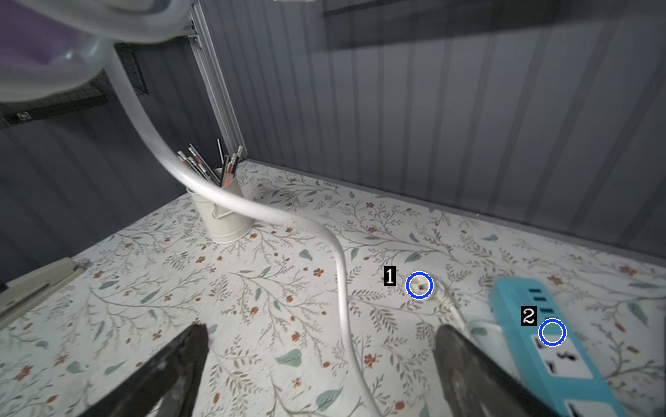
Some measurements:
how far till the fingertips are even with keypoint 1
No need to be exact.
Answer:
178 mm
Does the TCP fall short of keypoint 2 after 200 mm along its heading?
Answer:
no
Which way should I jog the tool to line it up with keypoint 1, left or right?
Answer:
right
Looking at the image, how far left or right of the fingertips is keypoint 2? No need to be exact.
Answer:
right by 228 mm
